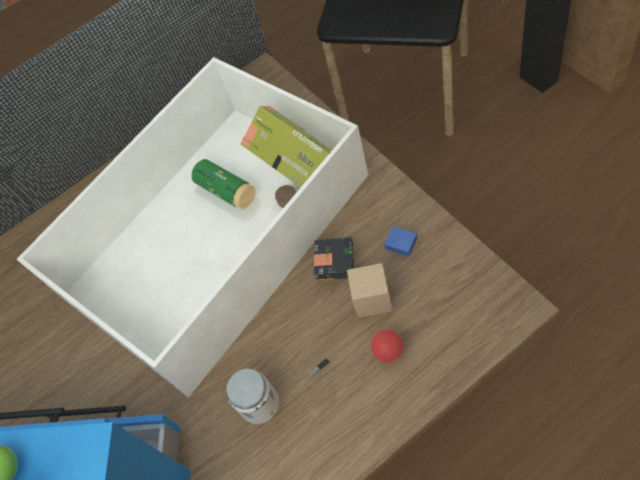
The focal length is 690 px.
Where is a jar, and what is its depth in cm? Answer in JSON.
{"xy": [252, 396], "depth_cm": 119.8}
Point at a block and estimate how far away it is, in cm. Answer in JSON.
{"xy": [400, 241], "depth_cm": 138.6}
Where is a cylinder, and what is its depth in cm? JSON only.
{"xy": [284, 195], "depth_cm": 149.4}
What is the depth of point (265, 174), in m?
1.56
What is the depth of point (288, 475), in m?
1.22
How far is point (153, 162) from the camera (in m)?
1.53
